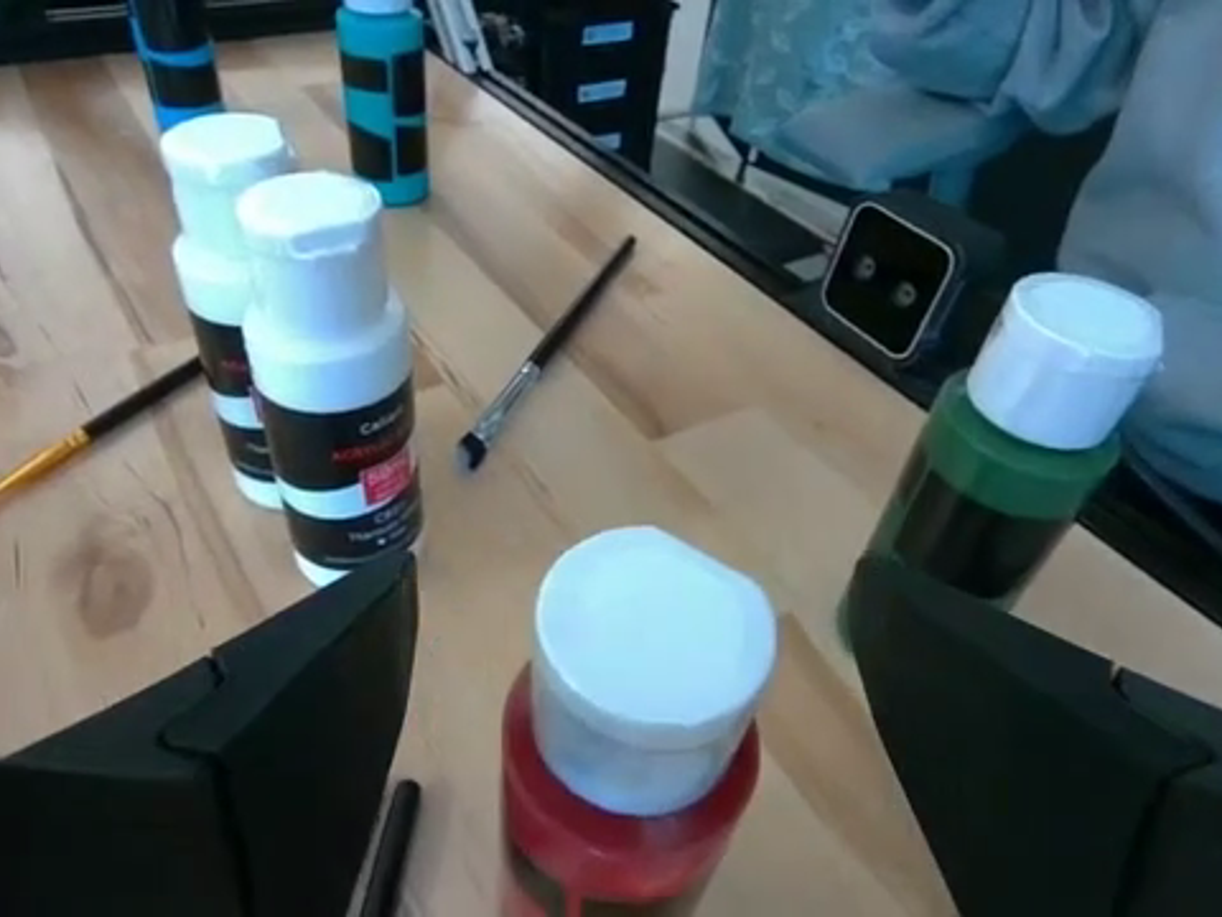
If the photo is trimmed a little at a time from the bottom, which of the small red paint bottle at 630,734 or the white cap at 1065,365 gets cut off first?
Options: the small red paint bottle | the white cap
the small red paint bottle

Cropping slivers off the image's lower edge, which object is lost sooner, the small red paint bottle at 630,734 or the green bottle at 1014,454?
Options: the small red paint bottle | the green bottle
the small red paint bottle

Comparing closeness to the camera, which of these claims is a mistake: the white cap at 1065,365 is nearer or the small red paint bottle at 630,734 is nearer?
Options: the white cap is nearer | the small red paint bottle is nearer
the white cap is nearer

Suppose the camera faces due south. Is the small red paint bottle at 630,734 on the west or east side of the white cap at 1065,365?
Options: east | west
east

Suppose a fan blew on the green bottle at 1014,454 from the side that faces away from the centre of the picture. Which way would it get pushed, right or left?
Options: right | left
left

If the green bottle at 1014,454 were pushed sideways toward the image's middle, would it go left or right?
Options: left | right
left

